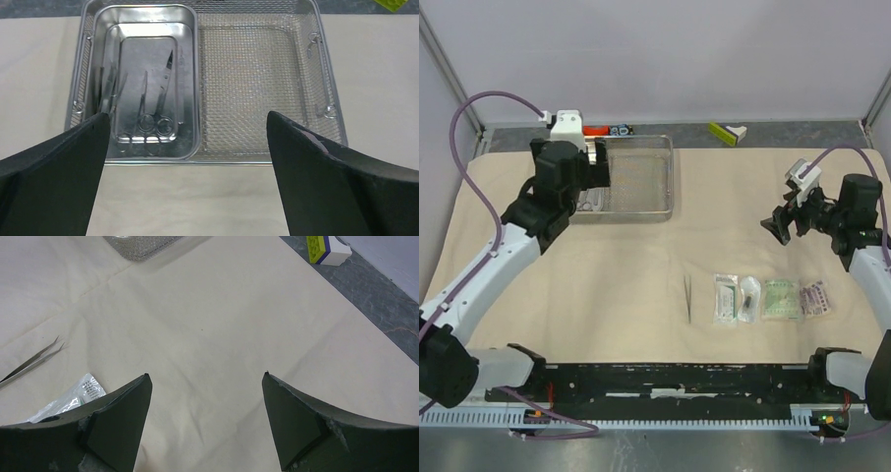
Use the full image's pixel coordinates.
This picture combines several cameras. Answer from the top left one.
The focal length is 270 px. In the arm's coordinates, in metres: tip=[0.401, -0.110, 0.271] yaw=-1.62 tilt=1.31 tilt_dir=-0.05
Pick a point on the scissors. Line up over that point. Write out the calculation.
Scissors: at (164, 90)
Spot straight below the gripper: (191, 173)
Error right in the image ~ -0.039 m
Error up in the image ~ 0.121 m
Image right, in the arm's axes = (cos(yaw), sin(yaw)) = (cos(-1.62), sin(-1.62)) = (-0.049, -0.999)
Image up, in the arm's axes = (-sin(yaw), cos(yaw)) = (0.999, -0.049)
Move = error right * image right + error up * image up = -0.039 * (-0.049, -0.999) + 0.121 * (0.999, -0.049) = (0.123, 0.033) m
New position = tip + move = (0.401, -0.110) + (0.123, 0.033) = (0.524, -0.077) m
Length of the move = sqrt(0.123**2 + 0.033**2) = 0.127 m
Lined up before the move (within 0.02 m)? 0.127 >= 0.02, so no
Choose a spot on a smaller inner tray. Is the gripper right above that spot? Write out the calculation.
Smaller inner tray: at (186, 78)
Spot straight below the gripper: (191, 173)
Error right in the image ~ -0.005 m
Error up in the image ~ 0.142 m
Image right, in the arm's axes = (cos(yaw), sin(yaw)) = (cos(-1.62), sin(-1.62)) = (-0.049, -0.999)
Image up, in the arm's axes = (-sin(yaw), cos(yaw)) = (0.999, -0.049)
Move = error right * image right + error up * image up = -0.005 * (-0.049, -0.999) + 0.142 * (0.999, -0.049) = (0.142, -0.002) m
New position = tip + move = (0.401, -0.110) + (0.142, -0.002) = (0.543, -0.112) m
Length of the move = sqrt(0.142**2 + (-0.002)**2) = 0.142 m
Lined up (within 0.02 m)? 0.142 >= 0.02, so no
